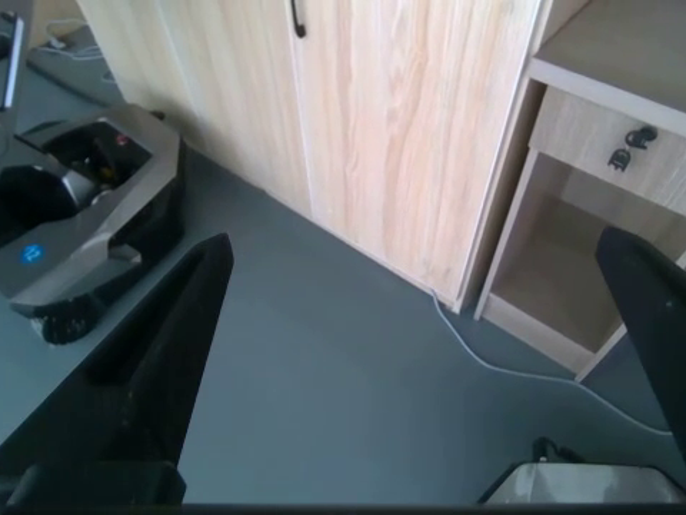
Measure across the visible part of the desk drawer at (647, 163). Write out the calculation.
True size ≈ 10.3 cm
Opposite edges: (636, 194), (661, 129)
Size in the image = √((661 - 636)² + (194 - 129)²) = 70 px
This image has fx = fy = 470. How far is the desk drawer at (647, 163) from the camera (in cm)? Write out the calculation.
Distance = focal length × true size / size in the image = 470 × 10.3 / 70 = 69.2 cm
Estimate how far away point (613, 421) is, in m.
1.07
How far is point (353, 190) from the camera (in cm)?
108.6
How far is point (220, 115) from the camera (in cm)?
121.8
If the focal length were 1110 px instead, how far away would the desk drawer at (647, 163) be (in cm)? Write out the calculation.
Distance = focal length × true size / size in the image = 1110 × 10.3 / 70 = 163.3 cm
